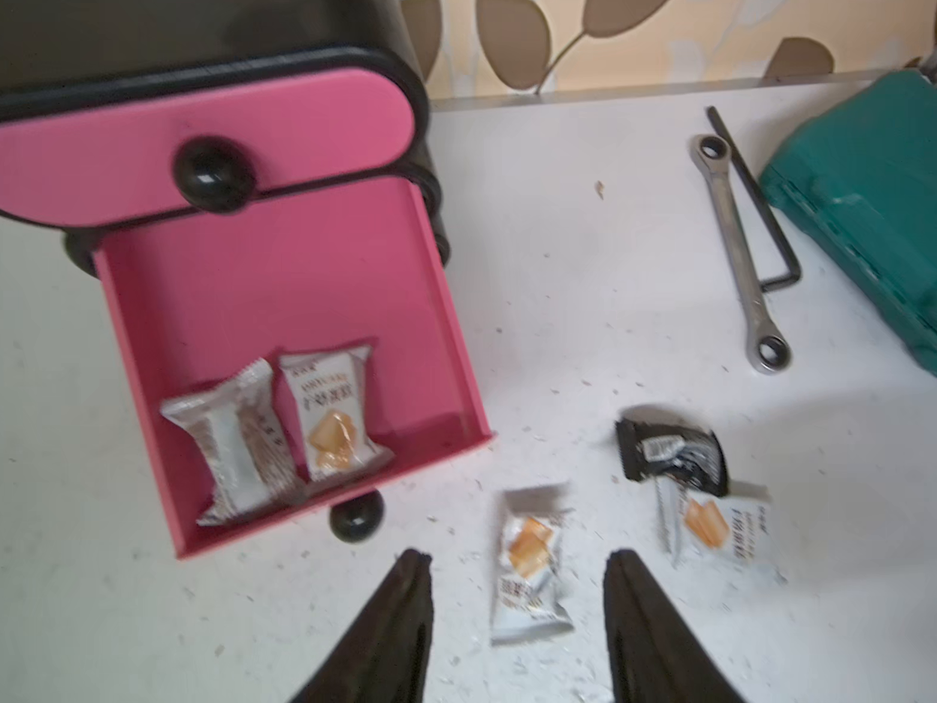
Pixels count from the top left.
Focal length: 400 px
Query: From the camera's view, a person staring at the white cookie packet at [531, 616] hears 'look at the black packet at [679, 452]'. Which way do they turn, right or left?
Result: right
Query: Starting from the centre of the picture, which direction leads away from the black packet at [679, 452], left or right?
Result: left
